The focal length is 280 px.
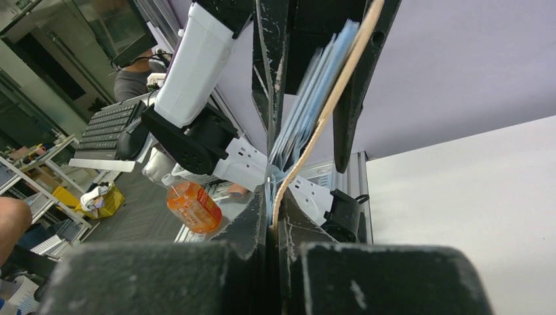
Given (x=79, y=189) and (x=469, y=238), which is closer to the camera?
(x=469, y=238)

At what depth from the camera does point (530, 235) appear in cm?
43.6

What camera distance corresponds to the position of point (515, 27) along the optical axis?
1.733ft

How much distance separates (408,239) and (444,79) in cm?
35.6

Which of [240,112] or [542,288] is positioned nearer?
[542,288]

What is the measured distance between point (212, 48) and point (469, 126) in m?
0.64

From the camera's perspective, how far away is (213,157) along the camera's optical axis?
1.384 feet

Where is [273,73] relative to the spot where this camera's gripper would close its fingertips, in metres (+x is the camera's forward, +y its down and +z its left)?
(0.020, -0.068, 0.000)

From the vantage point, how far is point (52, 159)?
3.98 metres

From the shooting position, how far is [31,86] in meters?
4.07

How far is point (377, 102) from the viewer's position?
26.57 inches

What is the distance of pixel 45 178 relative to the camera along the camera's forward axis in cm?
369.9

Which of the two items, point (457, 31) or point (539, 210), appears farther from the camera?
point (457, 31)

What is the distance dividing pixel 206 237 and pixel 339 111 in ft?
2.38

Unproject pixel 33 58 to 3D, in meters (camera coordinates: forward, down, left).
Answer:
(4.047, -1.437, 3.497)

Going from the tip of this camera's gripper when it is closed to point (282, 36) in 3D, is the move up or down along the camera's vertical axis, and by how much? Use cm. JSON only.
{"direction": "up", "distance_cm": 8.9}

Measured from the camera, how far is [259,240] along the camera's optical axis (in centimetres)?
7.8

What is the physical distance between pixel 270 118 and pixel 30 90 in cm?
534.7

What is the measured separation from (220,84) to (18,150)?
4.61 meters

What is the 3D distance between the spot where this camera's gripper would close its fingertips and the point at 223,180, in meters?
0.87

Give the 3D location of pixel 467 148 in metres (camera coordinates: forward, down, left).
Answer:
(0.615, -0.022, -0.417)

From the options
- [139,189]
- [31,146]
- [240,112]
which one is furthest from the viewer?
[31,146]

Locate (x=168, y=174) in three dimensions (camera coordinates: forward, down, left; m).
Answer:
(0.755, 0.042, 0.289)

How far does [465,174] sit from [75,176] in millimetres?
4757

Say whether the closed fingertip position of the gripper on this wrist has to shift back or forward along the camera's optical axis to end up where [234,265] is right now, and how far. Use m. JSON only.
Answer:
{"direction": "back", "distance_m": 0.110}

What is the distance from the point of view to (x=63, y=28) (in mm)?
4024

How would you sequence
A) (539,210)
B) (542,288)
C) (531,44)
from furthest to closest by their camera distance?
(531,44)
(539,210)
(542,288)
